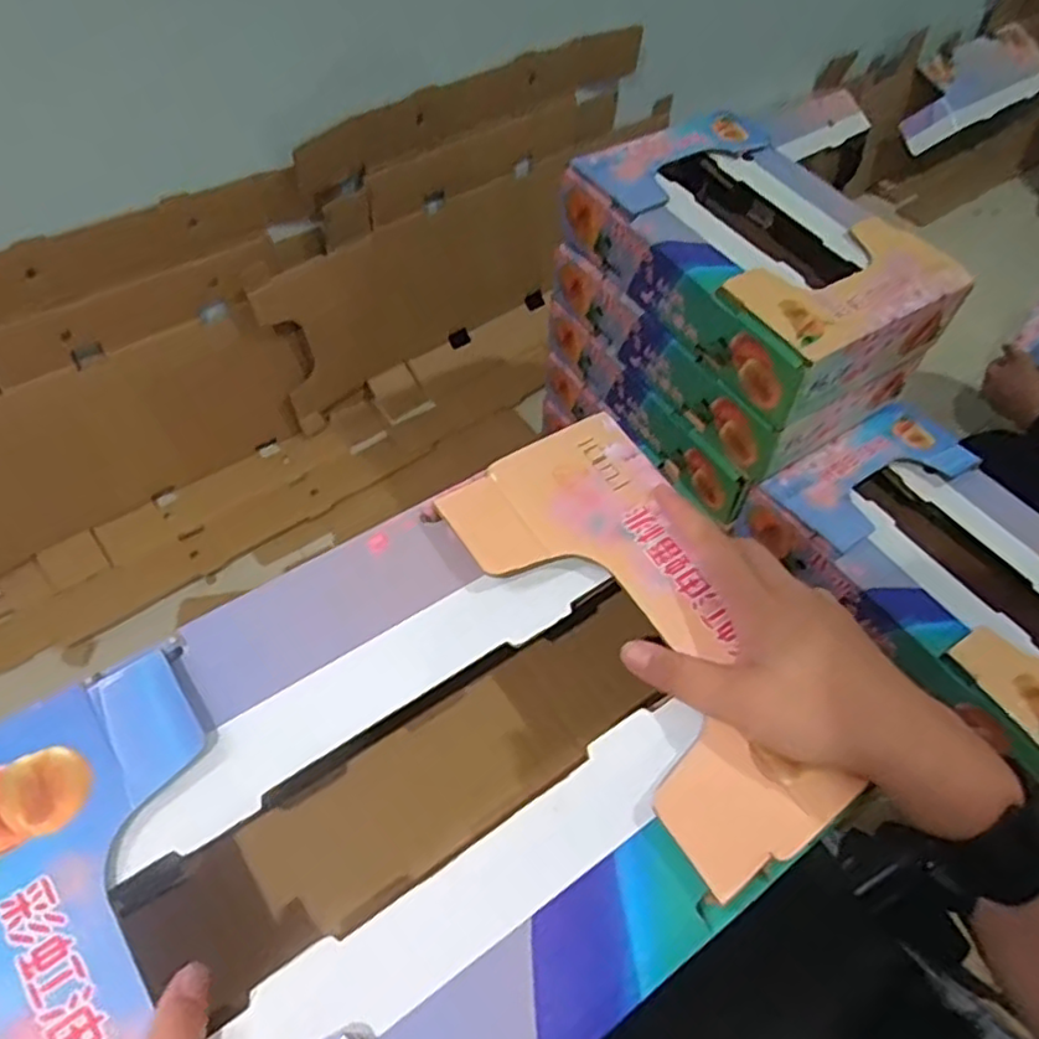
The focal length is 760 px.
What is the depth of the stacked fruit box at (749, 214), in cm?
89.5
